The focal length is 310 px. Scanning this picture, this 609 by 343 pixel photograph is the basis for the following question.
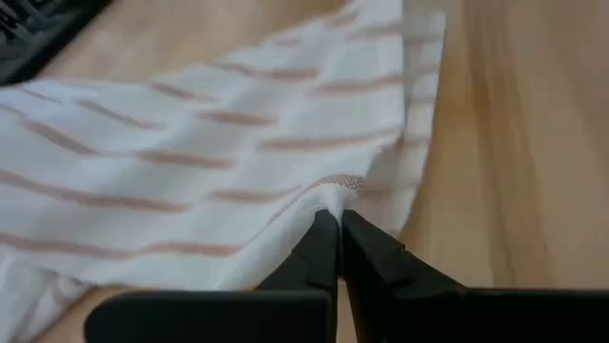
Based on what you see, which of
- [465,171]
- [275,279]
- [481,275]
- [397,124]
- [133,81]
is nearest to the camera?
[275,279]

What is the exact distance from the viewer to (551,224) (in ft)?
0.43

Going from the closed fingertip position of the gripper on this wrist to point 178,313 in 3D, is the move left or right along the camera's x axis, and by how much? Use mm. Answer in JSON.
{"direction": "left", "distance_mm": 25}

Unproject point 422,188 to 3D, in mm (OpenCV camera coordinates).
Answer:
(60, 7, 159)

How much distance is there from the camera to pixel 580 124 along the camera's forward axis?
6.06 inches

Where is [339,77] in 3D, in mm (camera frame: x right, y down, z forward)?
(23, -68, 216)

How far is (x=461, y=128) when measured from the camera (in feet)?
0.57

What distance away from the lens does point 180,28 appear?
0.37 m

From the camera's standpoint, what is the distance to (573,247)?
0.12m

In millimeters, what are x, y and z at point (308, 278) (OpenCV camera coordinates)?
(0, 21, 61)

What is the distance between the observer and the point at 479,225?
140 mm

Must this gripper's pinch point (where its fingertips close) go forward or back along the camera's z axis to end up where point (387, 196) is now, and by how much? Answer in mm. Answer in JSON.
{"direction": "forward", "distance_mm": 51}

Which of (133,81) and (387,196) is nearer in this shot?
(387,196)

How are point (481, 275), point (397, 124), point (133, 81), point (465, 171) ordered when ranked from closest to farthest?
point (481, 275)
point (465, 171)
point (397, 124)
point (133, 81)

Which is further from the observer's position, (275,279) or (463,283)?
(463,283)

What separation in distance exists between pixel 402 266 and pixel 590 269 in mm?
105

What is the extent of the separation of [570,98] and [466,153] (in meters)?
0.06

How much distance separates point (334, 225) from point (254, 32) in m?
0.28

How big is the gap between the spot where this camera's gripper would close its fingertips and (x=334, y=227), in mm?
22

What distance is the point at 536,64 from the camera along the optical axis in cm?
18.5

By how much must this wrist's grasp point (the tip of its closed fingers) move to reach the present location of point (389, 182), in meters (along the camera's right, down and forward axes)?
(0.034, -0.015, 0.055)

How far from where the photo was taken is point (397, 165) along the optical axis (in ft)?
0.56

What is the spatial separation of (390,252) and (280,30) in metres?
0.28

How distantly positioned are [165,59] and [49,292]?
0.25m

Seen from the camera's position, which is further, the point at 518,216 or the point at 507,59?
the point at 507,59

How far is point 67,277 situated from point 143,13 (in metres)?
0.41

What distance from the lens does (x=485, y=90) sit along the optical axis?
184mm
